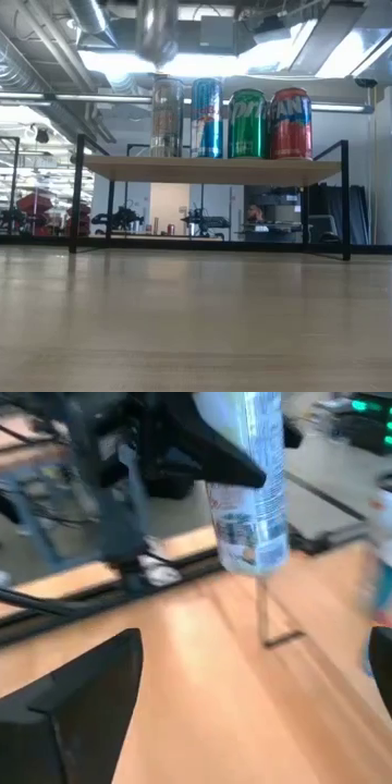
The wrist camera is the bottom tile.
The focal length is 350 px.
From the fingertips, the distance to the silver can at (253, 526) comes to 165 mm.
